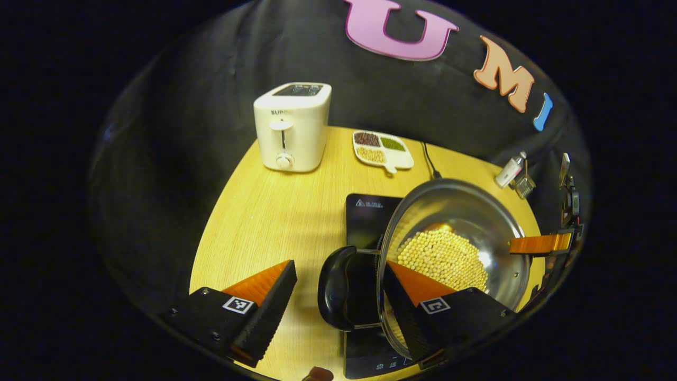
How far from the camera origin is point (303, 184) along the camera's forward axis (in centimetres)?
31.4

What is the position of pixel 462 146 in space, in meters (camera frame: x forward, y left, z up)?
(0.492, -0.466, 0.201)

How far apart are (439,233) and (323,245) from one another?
0.565 feet

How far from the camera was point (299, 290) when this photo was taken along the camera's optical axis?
0.188 metres

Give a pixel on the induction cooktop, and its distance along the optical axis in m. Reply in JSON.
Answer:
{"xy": [367, 211], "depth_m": 0.241}

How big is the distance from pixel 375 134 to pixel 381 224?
0.355 m

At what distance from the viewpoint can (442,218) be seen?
212 mm

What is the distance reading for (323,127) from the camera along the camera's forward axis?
296 millimetres

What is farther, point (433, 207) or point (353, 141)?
point (353, 141)

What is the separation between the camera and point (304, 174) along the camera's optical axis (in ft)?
1.092

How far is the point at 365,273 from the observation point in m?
0.181

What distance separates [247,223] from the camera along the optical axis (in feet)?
0.789

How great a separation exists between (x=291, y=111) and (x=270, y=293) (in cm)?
26.6

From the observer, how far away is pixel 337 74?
35.3cm

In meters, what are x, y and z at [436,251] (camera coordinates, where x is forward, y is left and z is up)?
(0.193, -0.133, -0.090)

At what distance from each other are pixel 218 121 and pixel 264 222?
44.3cm

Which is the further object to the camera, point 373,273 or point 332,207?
point 332,207

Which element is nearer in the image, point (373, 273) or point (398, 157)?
point (373, 273)
